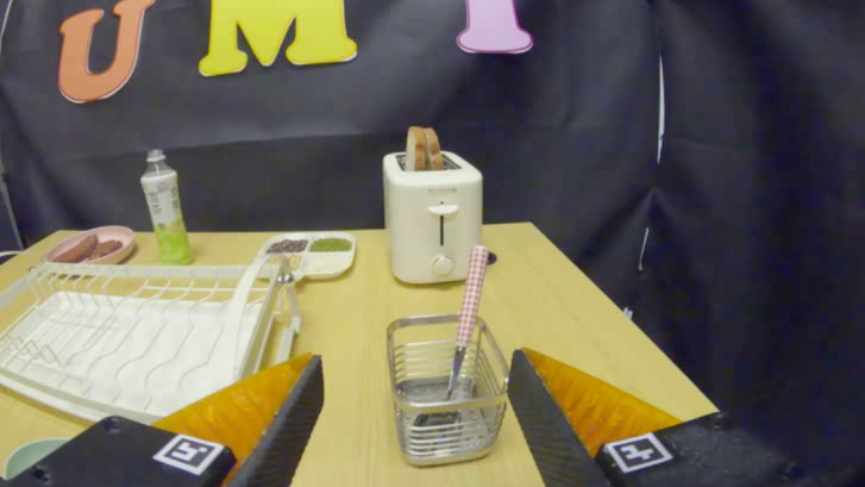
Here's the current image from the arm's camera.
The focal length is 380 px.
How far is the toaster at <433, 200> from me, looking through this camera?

The depth is 45.5 cm.

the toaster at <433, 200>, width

Looks like 11.9 cm.

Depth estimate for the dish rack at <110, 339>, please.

28.9 cm from the camera.

